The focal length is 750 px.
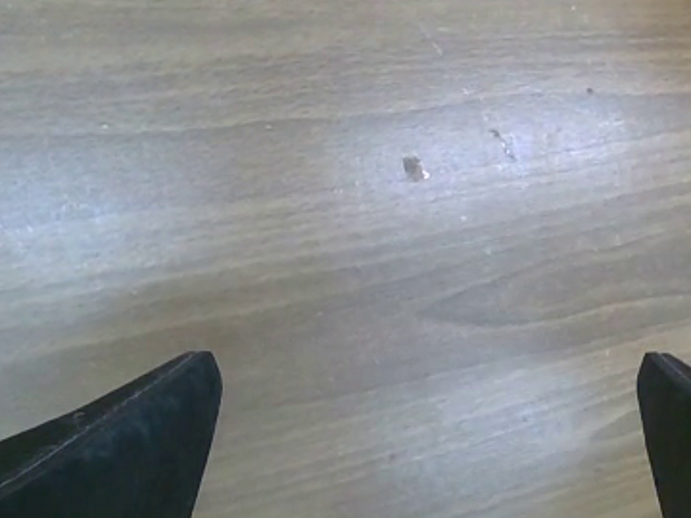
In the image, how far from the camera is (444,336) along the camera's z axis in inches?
11.66

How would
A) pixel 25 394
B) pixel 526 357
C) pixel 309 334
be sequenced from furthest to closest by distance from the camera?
pixel 526 357, pixel 309 334, pixel 25 394

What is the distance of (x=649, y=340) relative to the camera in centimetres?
31.9

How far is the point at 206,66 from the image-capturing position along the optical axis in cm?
27.7

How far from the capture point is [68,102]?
266 millimetres

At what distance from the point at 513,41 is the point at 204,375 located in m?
0.214

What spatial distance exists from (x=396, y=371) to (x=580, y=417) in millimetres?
86

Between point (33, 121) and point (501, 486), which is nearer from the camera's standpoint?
point (33, 121)

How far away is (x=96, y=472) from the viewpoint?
10.7cm

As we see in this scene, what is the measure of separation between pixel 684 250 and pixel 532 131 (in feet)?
0.303

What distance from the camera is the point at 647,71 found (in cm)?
32.2

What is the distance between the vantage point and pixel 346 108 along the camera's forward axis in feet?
0.948

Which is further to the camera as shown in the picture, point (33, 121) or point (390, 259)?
point (390, 259)

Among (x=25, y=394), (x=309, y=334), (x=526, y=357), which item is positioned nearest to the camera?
(x=25, y=394)

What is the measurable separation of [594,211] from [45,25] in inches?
8.58

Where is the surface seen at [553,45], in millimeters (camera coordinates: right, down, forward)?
(88, -91, 310)

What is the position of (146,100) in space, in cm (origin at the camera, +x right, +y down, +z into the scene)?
(-6.7, -5.4, 27.2)

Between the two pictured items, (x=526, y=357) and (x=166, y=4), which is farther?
(x=526, y=357)

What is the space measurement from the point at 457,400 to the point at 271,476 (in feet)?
0.253

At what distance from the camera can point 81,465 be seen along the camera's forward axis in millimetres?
103

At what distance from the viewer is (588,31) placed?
0.315 m

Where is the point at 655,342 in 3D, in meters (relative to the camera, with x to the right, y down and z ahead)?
(0.138, 0.037, 0.320)

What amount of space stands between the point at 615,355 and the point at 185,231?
18.5 cm
